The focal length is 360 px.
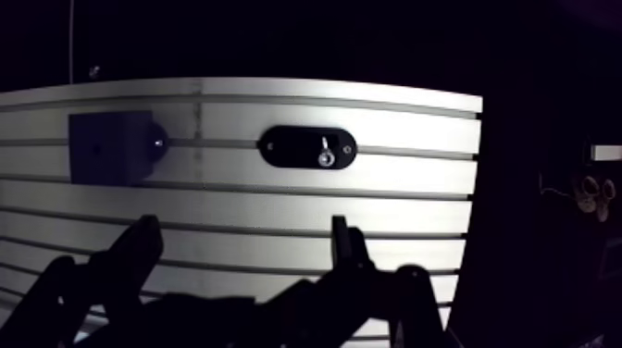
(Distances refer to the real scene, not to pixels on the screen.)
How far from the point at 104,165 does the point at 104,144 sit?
2.1cm

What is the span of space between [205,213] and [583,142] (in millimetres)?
1804

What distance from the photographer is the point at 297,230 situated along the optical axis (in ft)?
1.352

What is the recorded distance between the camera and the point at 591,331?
5.153ft

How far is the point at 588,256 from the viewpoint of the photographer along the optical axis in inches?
58.86

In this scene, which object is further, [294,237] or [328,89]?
[294,237]

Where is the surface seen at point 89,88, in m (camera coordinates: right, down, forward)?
(-0.269, -0.118, 0.366)

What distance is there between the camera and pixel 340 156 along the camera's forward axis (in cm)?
37.9

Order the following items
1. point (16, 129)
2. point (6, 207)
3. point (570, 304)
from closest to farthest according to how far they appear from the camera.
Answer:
point (16, 129), point (6, 207), point (570, 304)

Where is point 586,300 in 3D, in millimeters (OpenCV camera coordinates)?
(1667, 698, 1548)

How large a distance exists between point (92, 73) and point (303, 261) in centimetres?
136.0

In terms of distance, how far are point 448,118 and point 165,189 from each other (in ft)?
1.119

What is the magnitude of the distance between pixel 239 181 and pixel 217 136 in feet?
0.186

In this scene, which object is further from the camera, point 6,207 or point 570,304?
point 570,304

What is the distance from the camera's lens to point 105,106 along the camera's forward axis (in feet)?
1.226

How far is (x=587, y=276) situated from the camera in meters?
1.518

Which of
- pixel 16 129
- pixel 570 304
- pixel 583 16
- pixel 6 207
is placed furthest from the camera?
pixel 570 304

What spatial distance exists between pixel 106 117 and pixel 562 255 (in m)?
1.984

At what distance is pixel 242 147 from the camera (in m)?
0.391

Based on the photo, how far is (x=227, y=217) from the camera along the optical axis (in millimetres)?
403

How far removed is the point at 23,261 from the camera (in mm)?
413

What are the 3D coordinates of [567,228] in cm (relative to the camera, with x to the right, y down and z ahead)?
(133.8, 22.9, 145.3)

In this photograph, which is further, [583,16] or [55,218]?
[583,16]
